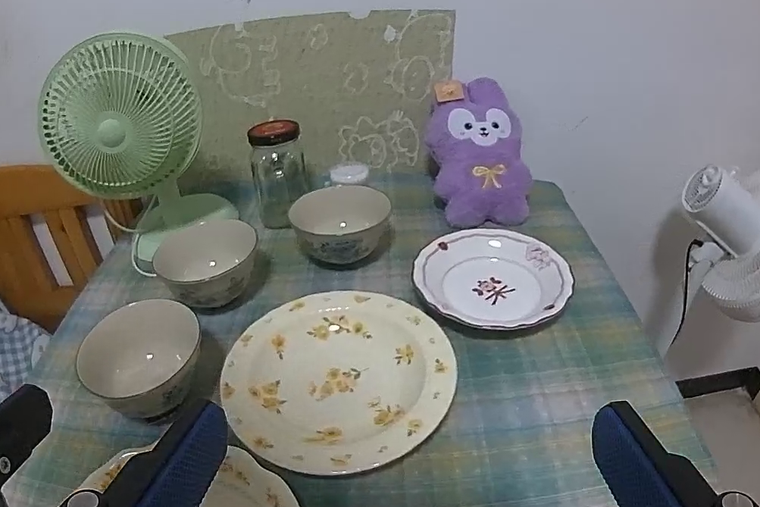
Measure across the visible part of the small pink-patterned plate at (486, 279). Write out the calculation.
Physical size: about 17.5 cm
Edge pixels: (412, 274), (573, 283)
Size in pixels = sqrt((573 - 412)^2 + (283 - 274)^2) = 161 px
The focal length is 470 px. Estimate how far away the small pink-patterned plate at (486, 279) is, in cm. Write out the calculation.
Depth = focal length * physical size / size in pixels = 470 * 17.5 / 161 = 51.1 cm
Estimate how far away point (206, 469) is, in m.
0.09
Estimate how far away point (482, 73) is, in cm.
66.0
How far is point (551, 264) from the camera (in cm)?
51.9
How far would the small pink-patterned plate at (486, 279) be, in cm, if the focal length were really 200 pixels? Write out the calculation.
Depth = focal length * physical size / size in pixels = 200 * 17.5 / 161 = 21.7 cm
